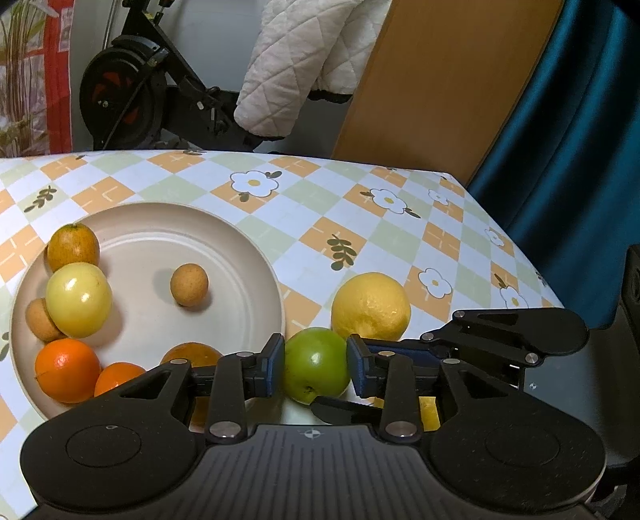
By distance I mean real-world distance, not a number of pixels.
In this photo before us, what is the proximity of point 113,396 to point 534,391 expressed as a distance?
0.531ft

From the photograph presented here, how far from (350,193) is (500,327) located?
0.27 meters

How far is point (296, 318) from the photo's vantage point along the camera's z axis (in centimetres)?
22.6

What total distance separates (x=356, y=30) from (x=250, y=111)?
0.34 m

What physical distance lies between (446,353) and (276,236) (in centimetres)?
18.7

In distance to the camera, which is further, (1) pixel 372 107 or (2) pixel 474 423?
(1) pixel 372 107

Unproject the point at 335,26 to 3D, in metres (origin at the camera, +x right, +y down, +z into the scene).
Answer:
(0.049, -0.549, 0.504)

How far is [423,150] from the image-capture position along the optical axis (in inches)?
22.47

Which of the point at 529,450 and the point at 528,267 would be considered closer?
the point at 529,450

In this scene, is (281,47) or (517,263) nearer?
(517,263)

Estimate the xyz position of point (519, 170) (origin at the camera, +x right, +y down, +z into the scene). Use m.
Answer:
(0.434, -0.213, 0.494)

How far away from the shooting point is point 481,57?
0.40m

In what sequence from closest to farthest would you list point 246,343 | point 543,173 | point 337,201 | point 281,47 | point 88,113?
point 246,343, point 337,201, point 543,173, point 281,47, point 88,113

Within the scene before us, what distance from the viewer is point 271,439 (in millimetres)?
55

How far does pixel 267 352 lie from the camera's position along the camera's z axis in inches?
5.02

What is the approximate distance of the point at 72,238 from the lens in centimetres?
15.4

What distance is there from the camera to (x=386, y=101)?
1.687ft

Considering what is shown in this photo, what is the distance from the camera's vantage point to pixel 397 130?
1.813 feet

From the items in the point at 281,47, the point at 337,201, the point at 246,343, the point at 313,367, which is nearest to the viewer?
the point at 313,367

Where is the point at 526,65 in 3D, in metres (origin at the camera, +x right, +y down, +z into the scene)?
(0.428, -0.414, 0.372)

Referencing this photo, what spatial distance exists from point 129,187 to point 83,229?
12.5 cm

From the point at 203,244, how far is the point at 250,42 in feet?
3.65

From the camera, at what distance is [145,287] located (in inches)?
7.68
